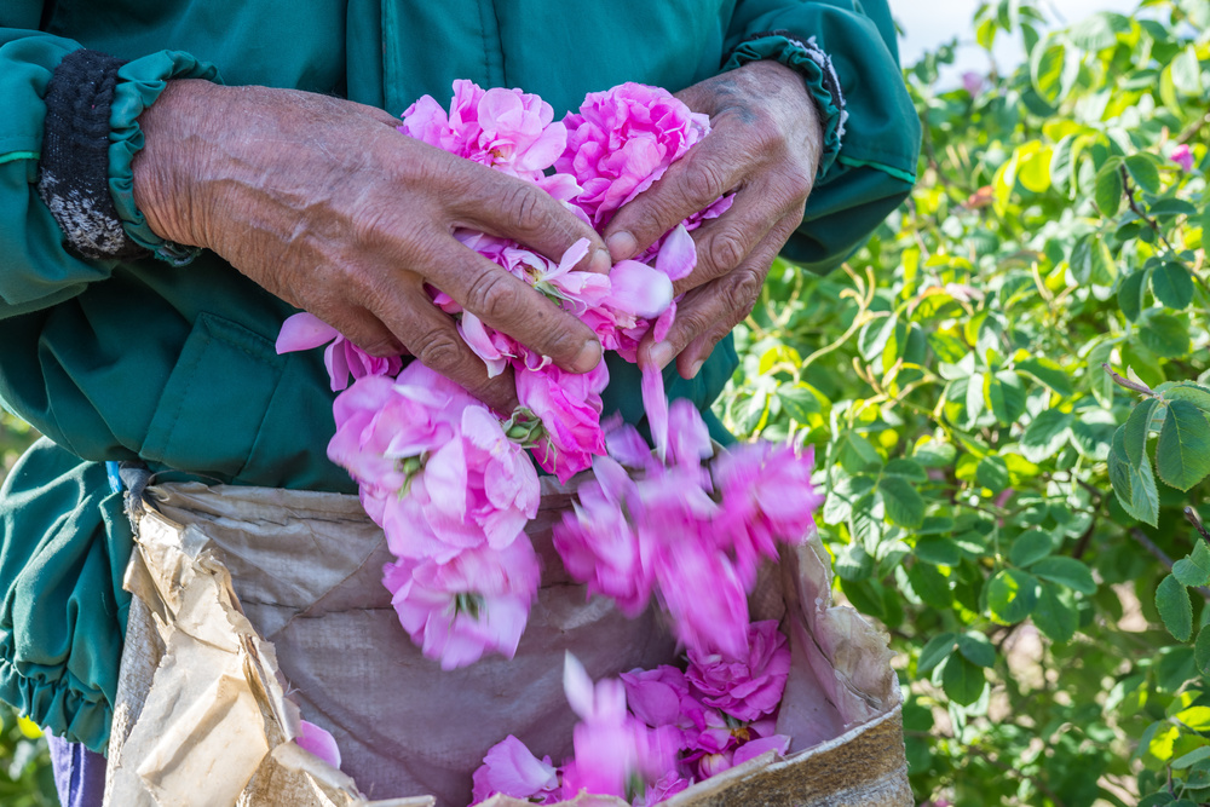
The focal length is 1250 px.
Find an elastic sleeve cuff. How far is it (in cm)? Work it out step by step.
Position in the image: (131, 140)
Edge pixels: (138, 242), (153, 53)
Size in the image = sqrt((153 - 138)^2 + (242 - 53)^2) = 190 px
Physical size: about 6.9 cm
Distance from the camera = focal length * physical size / size in the image = 1250 * 6.9 / 190 = 45.4 cm
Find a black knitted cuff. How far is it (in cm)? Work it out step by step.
Position in the image: (84, 155)
Edge pixels: (74, 51), (91, 257)
Size in the image = sqrt((91 - 74)^2 + (257 - 51)^2) = 207 px
Physical size: about 7.4 cm
Distance from the camera = focal length * physical size / size in the image = 1250 * 7.4 / 207 = 44.7 cm
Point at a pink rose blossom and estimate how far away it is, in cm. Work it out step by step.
Position in the image: (466, 600)
Edge pixels: (399, 615), (536, 586)
Size in the image = sqrt((536 - 399)^2 + (615 - 586)^2) = 140 px
Physical size: about 5.6 cm
Distance from the camera = focal length * physical size / size in the image = 1250 * 5.6 / 140 = 50.0 cm
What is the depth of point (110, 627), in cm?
54.1
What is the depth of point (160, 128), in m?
0.462
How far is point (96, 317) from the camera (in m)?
0.512
